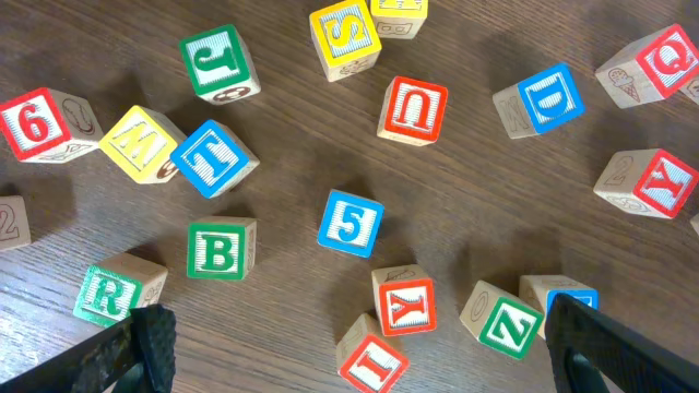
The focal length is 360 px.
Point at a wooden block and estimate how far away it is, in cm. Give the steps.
Location: (500, 321)
Endpoints: (488, 345), (513, 296)
Apparent size = √((513 − 488)² + (345 − 296)²) = 55 px
True size ≈ 3.1 cm
Distance = focal length × true size / apparent size = 360 × 3.1 / 55 = 20.3 cm
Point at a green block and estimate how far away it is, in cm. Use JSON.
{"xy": [222, 235], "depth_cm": 18.8}
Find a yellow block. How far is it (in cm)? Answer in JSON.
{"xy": [139, 142], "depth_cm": 18.4}
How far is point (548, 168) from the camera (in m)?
0.226
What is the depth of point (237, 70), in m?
0.183
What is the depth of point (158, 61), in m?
0.211
